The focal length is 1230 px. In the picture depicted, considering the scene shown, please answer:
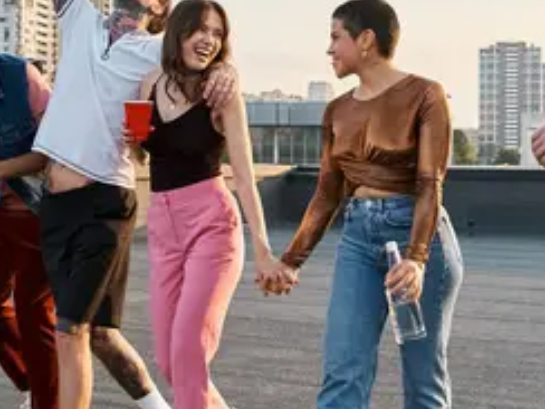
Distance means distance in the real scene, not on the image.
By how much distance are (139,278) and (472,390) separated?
643 centimetres

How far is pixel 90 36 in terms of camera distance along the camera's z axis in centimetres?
465

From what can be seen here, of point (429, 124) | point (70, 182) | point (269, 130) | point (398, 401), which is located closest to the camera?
point (429, 124)

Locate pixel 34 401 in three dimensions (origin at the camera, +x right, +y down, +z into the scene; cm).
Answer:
(-98, 81, 515)

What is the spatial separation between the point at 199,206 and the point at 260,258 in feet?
0.99

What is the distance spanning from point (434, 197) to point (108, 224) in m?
1.36

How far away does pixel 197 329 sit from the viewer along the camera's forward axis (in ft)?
14.1

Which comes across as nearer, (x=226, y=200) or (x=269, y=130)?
(x=226, y=200)

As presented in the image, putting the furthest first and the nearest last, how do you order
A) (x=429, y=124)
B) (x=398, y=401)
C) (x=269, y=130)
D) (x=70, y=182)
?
(x=269, y=130)
(x=398, y=401)
(x=70, y=182)
(x=429, y=124)

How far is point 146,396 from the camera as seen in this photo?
5.06 metres

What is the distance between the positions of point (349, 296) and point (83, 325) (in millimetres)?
1132

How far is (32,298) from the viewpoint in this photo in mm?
5059

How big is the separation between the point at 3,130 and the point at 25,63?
1.11 feet

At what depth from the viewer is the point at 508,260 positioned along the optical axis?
1452 centimetres

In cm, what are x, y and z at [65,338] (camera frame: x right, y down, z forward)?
(-76, 49, 462)

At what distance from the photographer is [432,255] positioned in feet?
13.3

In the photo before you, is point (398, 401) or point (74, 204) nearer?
point (74, 204)

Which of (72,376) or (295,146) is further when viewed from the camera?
(295,146)

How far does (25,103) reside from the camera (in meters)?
4.96

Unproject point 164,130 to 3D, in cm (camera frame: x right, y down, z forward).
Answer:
(-39, -26, 441)

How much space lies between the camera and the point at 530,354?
7.84m

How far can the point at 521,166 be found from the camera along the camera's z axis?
1995 centimetres

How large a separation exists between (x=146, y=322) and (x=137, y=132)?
5137 mm
